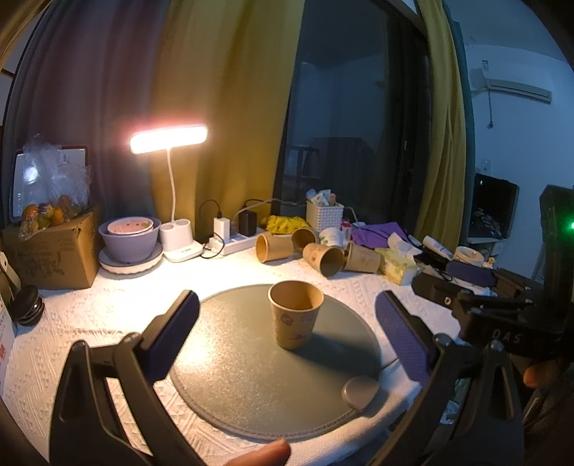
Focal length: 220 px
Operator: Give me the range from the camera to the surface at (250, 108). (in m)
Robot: Roughly 0.51 m from the viewpoint.
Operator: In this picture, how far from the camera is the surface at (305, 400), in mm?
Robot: Depth: 199 mm.
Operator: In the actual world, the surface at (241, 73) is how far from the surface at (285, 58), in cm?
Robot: Best guess: 13 cm.
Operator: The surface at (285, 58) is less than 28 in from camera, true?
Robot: yes
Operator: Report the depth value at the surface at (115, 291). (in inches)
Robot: Close to 13 in.
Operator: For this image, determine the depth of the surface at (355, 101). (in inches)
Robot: Approximately 37 in.
